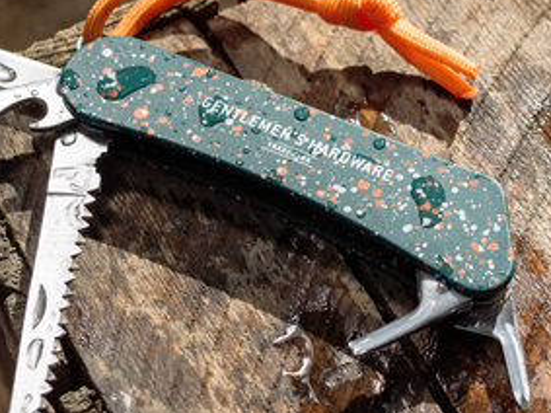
### I'd like the distance from the camera to the teal handle scale. Give it in m.
0.222 m

### Figure out the length of the teal handle scale. Give it in m.
0.094 m

### Please give distance of the folding pocket knife at (224, 156) from the serrated saw blade at (51, 289). Give it in m.
0.042 m

### What's the teal handle scale's width in m?
0.021 m

